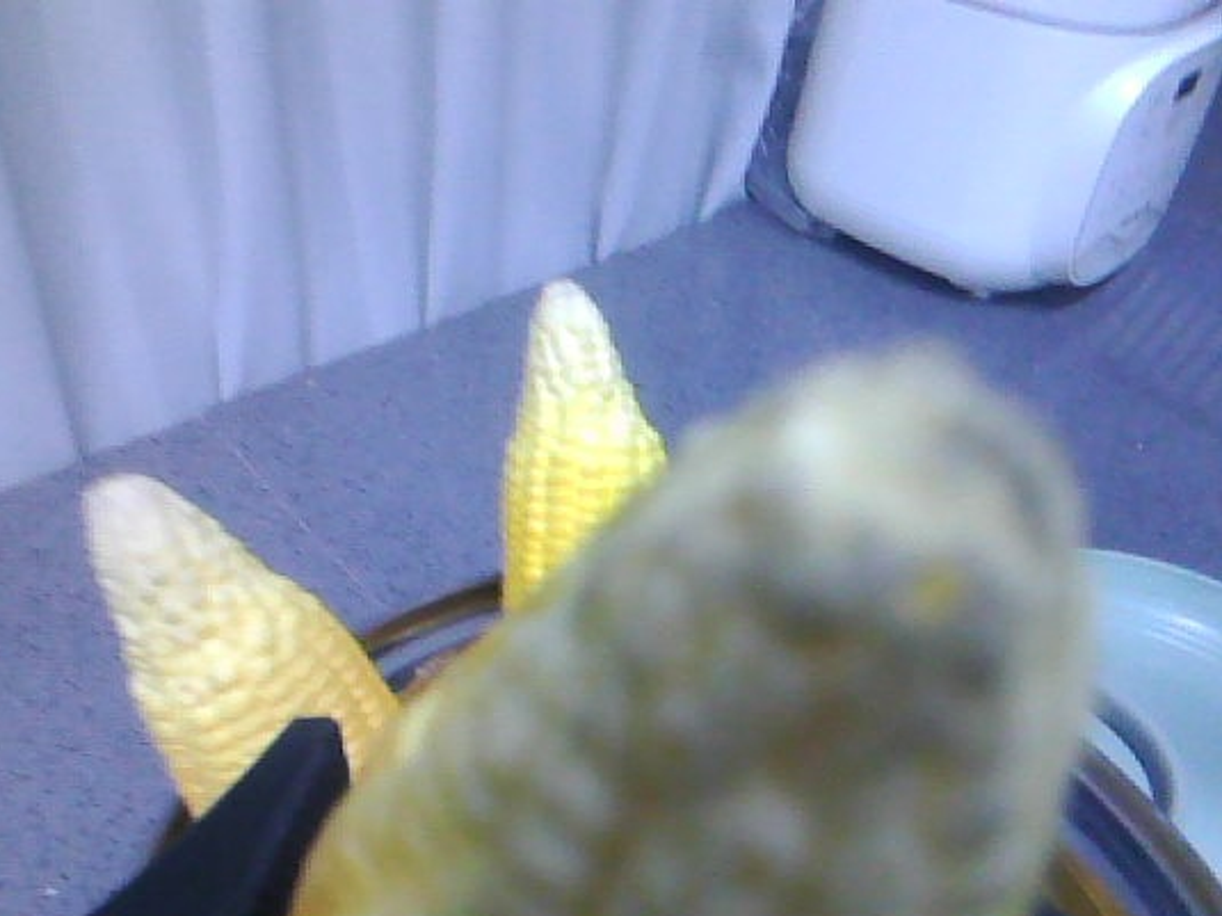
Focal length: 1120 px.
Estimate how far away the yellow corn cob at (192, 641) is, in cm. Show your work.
Physical size ~ 3.2 cm
Edges: (129, 672), (302, 589)
Apparent size = sqrt((302 - 129)**2 + (672 - 589)**2) = 192 px
Distance from the camera = focal length * physical size / apparent size = 1120 * 3.2 / 192 = 18.7 cm
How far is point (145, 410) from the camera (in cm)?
52.1
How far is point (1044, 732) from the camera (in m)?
0.05
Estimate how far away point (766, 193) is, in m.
0.76
